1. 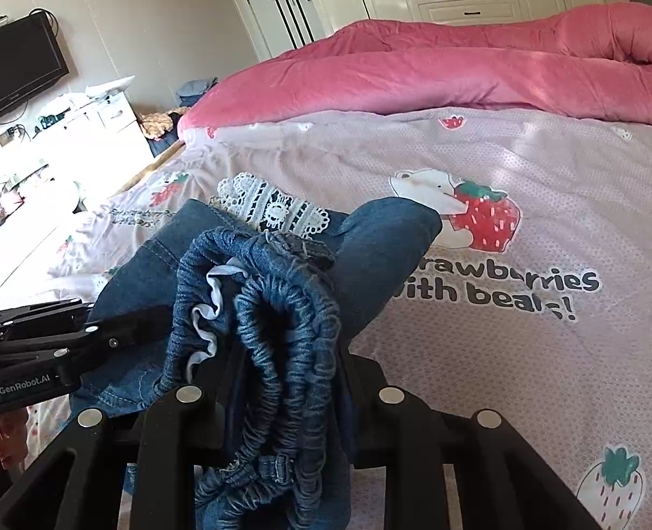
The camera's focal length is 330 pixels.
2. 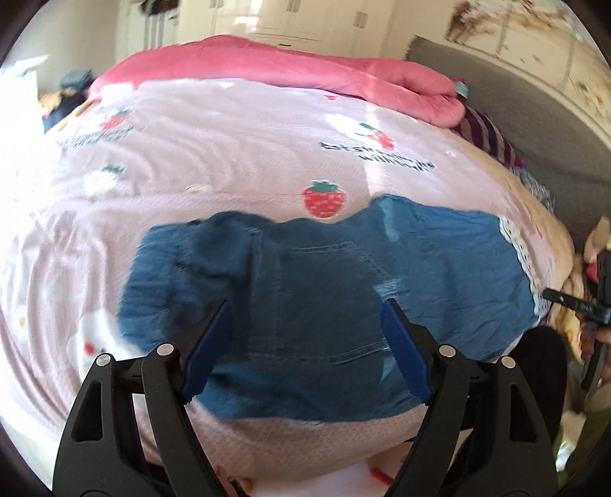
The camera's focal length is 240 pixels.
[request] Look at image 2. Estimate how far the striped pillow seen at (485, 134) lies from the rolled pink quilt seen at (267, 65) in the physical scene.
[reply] Straight line: 105.7 centimeters.
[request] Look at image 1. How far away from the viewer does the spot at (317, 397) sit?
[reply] About 8.5 centimeters from the camera.
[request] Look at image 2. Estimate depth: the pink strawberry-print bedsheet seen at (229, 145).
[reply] About 31.8 centimeters.
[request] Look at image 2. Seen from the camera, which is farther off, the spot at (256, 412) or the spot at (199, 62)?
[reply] The spot at (199, 62) is further.
